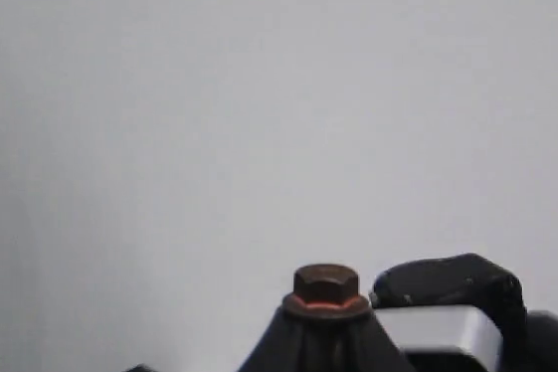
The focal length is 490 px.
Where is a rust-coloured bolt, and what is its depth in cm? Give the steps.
Location: (322, 284)
Opposite edges: (293, 285), (358, 285)
Apparent size = 358 - 293 = 65 px
True size ~ 1.5 cm
Distance = focal length * true size / apparent size = 490 * 1.5 / 65 = 11.3 cm
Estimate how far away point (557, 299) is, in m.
0.54
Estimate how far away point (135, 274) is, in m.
0.80
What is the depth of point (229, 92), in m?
0.68
